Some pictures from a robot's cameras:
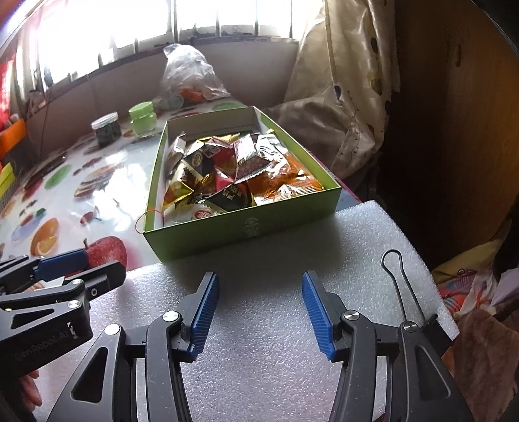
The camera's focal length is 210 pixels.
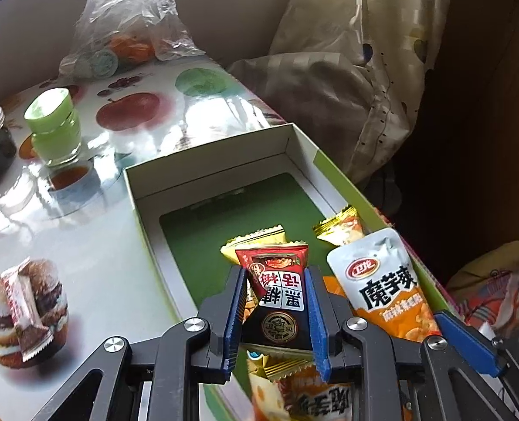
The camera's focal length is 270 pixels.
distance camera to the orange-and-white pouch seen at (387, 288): 5.6 in
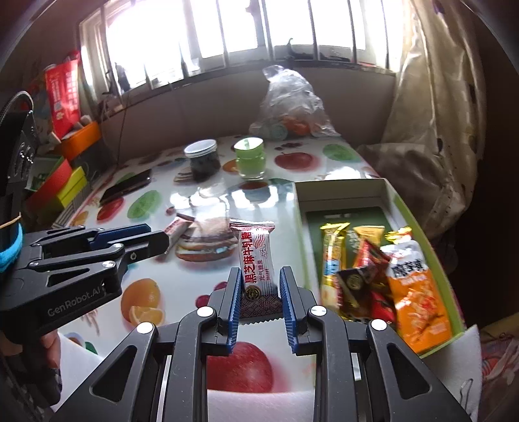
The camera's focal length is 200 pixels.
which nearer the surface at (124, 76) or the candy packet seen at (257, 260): the candy packet seen at (257, 260)
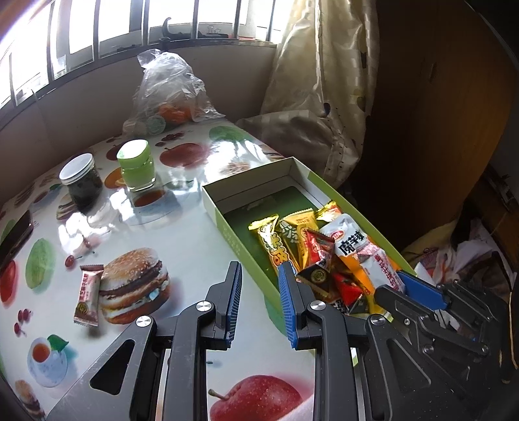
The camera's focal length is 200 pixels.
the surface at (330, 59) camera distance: 16.8 in
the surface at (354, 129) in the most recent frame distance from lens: 21.0 in
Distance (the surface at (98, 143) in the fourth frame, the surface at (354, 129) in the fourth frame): 29.0 in
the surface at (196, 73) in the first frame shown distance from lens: 17.1 in
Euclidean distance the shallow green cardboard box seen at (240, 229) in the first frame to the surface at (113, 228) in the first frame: 5.4 in
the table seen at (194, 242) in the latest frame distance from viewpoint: 8.7 in
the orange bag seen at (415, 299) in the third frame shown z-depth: 5.1 in
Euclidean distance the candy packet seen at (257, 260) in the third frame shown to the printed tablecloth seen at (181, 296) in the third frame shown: 5.5 in
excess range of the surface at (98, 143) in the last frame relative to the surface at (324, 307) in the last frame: 11.3 in
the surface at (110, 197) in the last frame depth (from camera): 9.9 in
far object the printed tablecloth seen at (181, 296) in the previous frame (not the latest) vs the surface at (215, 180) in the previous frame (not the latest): the surface at (215, 180) in the previous frame (not the latest)
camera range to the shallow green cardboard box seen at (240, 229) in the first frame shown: 5.6 in
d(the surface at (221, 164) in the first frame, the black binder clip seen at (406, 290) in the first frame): 7.7 in
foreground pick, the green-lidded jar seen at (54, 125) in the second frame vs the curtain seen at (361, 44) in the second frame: the green-lidded jar
